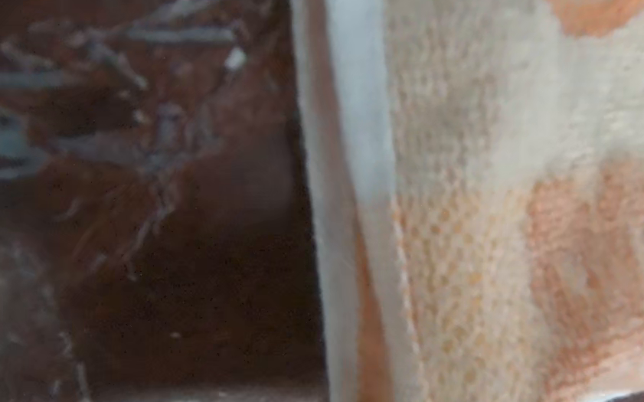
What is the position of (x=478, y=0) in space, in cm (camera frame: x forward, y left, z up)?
(8.0, -2.4, 2.8)

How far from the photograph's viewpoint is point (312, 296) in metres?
0.099

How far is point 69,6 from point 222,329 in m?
0.049

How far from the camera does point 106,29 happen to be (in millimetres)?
77

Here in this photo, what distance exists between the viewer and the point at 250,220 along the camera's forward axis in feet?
0.298

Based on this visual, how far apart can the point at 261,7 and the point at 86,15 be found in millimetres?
21

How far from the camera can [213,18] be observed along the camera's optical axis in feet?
0.260

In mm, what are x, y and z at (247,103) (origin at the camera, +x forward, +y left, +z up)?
(84, 10, 13)

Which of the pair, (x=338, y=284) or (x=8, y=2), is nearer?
(x=8, y=2)

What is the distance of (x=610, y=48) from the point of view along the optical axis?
0.276ft

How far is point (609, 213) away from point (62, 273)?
9.4 centimetres

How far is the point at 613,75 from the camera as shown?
8.6 centimetres

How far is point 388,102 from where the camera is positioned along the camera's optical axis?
84 mm

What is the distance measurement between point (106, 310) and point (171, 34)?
0.135ft

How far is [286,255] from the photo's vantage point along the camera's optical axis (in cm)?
9.5

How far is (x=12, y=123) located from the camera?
0.258 ft

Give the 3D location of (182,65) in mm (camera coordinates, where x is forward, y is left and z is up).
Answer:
(81, 18, 16)

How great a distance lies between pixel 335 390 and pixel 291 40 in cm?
6.5
